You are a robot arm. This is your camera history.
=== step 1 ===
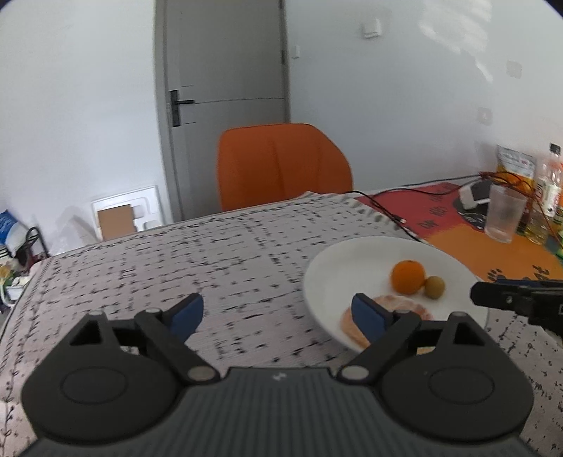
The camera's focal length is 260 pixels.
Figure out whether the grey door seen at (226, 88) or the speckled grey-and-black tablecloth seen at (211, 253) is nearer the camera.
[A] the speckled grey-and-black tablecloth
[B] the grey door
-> A
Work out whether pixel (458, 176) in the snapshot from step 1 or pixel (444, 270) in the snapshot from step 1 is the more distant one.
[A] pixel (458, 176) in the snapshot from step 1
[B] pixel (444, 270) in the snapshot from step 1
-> A
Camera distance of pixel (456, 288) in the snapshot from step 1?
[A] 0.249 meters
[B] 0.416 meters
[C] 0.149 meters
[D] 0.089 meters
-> A
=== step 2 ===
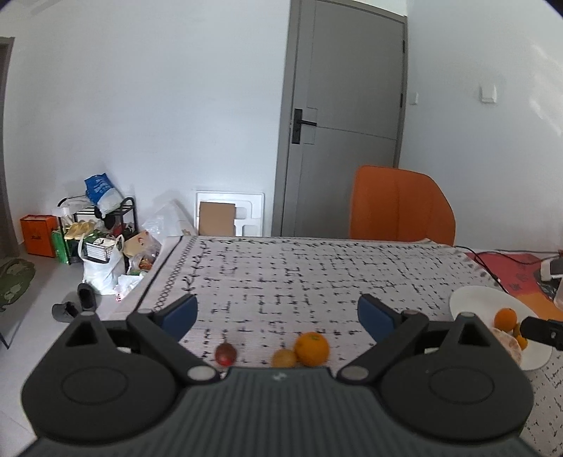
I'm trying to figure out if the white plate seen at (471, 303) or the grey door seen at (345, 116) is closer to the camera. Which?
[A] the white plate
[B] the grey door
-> A
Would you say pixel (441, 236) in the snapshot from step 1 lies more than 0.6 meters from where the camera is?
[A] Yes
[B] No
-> B
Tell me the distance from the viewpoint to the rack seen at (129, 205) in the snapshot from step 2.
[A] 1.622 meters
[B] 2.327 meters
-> A
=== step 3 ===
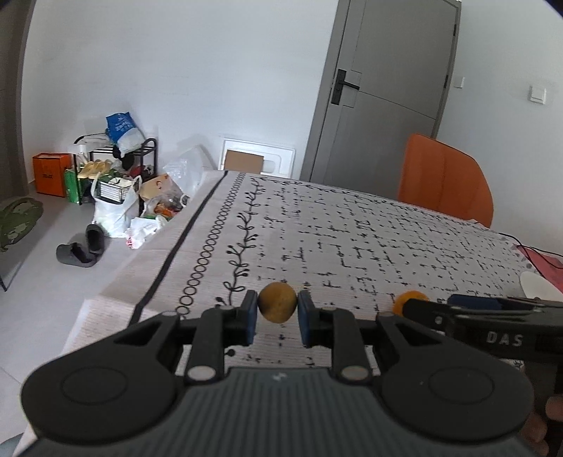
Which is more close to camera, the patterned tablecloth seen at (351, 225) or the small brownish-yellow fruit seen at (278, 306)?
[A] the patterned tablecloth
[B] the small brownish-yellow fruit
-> B
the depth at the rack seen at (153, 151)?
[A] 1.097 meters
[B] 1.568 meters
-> B
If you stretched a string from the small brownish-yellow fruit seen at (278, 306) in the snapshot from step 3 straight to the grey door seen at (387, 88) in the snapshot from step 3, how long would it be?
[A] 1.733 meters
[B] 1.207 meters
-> A
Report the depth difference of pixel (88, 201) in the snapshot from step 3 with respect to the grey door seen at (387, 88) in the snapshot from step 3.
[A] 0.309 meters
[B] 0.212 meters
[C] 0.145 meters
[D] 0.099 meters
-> B
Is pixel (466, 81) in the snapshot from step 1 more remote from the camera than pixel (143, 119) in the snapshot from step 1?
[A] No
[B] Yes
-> A
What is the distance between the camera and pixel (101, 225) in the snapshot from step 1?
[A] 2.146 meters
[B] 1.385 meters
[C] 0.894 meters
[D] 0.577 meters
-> B
